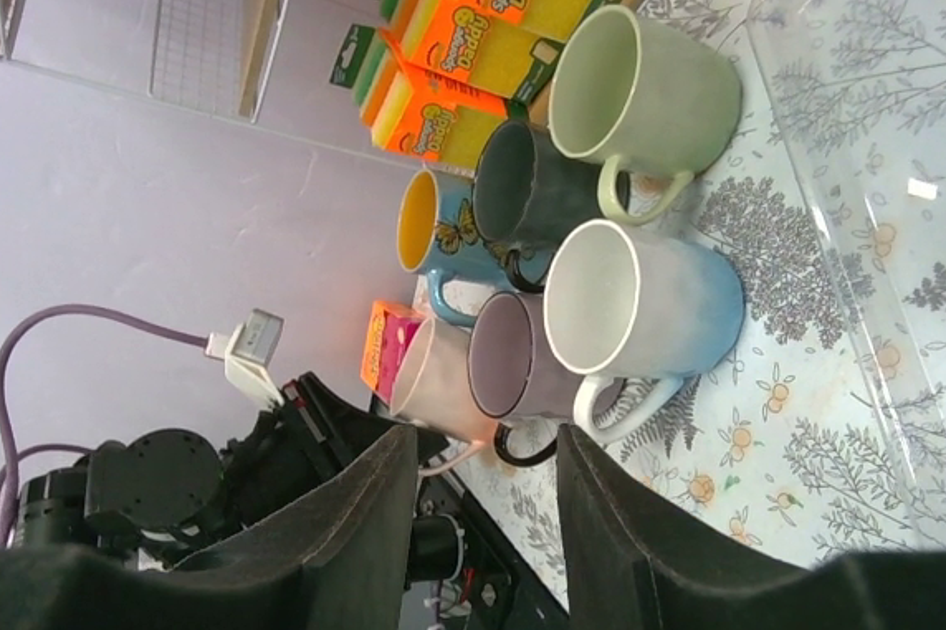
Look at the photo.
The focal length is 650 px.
**Question:** After a horizontal flip (left swapped with right), which half of the image would the cream mug seen at <644, 96> be in, left or right?
**Answer:** Left.

**Question:** Discarding the one that sits higher in the picture, which of the cream mug seen at <644, 96> or the dark mug seen at <533, 194> is kept?
**Answer:** The dark mug.

**Question:** Which half of the frame is the better place to drop a tool that must not touch the part of the tray seen at <893, 78>, left or right?
**Answer:** Left.

